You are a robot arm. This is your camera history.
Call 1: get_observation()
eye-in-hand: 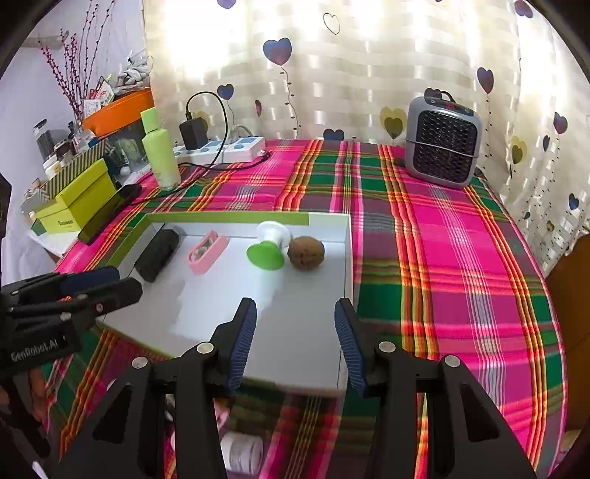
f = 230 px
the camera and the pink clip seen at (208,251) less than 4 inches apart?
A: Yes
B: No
B: No

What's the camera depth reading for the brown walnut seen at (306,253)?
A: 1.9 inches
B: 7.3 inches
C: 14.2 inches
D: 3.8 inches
B: 7.3 inches

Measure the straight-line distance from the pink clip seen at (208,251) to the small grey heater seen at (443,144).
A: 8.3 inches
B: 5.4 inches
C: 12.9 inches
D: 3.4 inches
C: 12.9 inches

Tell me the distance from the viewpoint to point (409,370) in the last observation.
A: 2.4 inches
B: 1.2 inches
A: 2.4 inches

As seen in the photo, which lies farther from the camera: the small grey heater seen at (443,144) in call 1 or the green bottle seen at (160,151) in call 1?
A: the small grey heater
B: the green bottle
B: the green bottle

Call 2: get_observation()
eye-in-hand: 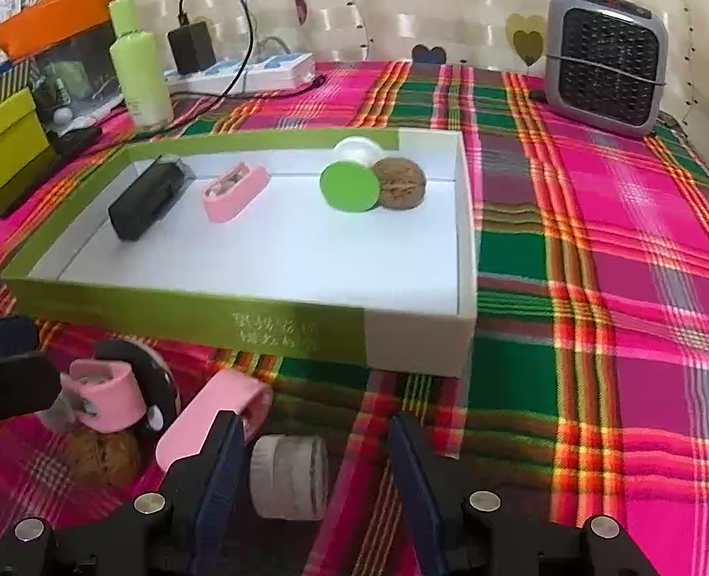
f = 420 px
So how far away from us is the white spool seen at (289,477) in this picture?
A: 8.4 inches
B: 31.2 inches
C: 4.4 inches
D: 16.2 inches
C: 4.4 inches

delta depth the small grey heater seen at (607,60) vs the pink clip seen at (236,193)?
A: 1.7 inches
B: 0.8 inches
A: 1.7 inches

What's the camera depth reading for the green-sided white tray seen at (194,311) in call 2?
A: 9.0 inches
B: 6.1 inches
B: 6.1 inches

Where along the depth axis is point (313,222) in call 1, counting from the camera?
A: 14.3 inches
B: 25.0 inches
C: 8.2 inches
C: 8.2 inches

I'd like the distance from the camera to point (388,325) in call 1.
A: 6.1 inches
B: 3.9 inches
A: 6.1 inches

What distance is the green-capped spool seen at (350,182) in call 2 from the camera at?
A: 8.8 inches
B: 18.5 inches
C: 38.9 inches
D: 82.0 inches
A: 8.8 inches

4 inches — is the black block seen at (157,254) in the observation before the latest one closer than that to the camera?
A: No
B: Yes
A: No

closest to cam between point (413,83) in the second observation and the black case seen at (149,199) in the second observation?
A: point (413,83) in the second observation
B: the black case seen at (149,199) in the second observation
B: the black case seen at (149,199) in the second observation

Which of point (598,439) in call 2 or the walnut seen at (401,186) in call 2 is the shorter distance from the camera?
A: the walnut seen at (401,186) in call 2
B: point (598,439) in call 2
B: point (598,439) in call 2

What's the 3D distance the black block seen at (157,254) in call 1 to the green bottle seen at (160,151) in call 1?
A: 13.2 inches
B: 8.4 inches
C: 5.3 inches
B: 8.4 inches

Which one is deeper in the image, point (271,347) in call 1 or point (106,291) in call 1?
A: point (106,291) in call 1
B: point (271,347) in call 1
B: point (271,347) in call 1

